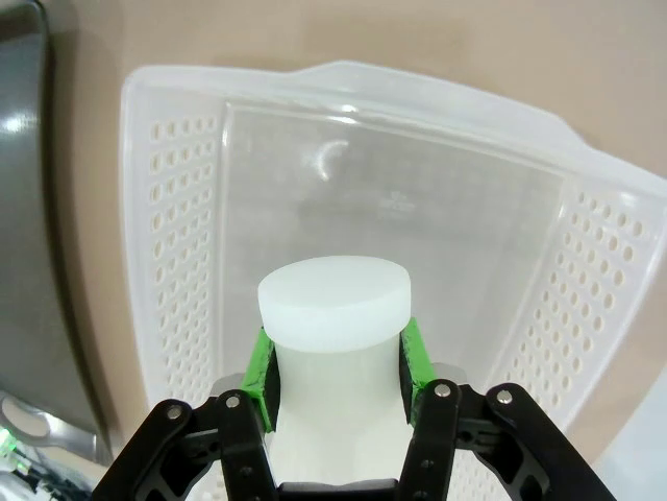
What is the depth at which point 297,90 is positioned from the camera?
0.347 feet

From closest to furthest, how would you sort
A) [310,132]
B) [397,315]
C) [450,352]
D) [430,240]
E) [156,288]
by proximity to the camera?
[397,315] → [156,288] → [310,132] → [430,240] → [450,352]

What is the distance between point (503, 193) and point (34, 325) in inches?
14.11

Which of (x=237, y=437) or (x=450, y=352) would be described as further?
(x=450, y=352)

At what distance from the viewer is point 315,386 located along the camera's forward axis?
122mm

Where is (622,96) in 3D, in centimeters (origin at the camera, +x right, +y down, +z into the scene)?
(16.3, -9.2, 15.5)

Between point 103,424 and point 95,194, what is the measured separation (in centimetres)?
21.7

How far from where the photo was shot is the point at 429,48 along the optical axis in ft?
0.520

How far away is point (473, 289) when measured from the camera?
0.210m

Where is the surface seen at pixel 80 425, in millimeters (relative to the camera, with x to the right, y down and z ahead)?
(-258, 168, 297)

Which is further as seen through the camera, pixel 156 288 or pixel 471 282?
pixel 471 282

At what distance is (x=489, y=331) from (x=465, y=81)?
147mm

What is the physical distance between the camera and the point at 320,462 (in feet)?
0.421

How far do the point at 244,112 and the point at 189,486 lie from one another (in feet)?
0.536

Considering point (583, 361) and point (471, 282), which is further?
point (471, 282)

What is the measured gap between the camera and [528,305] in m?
0.208

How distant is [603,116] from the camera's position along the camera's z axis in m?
0.162

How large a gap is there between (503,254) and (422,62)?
11.2 cm

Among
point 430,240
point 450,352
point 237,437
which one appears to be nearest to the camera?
point 237,437

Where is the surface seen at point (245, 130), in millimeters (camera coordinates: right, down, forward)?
(-45, -65, 179)

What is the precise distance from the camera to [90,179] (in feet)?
0.638

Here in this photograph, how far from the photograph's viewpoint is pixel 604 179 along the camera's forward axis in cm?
13.6

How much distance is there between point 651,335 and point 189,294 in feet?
1.071
